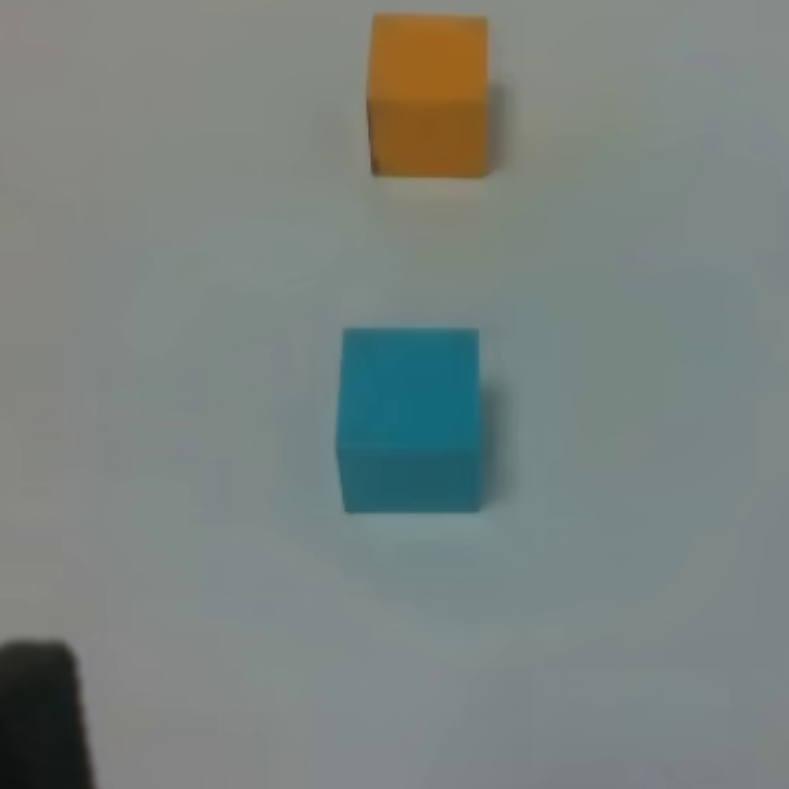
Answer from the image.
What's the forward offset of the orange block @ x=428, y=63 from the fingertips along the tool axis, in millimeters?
366 millimeters.
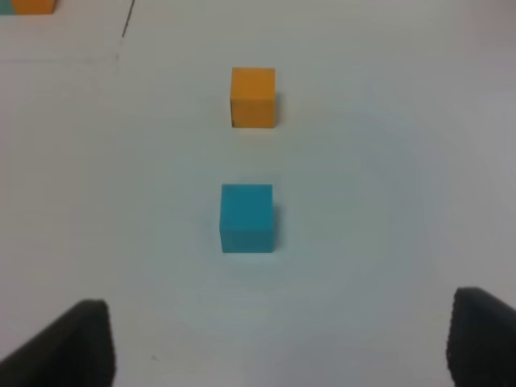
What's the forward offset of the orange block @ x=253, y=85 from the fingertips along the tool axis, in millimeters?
366 millimeters.
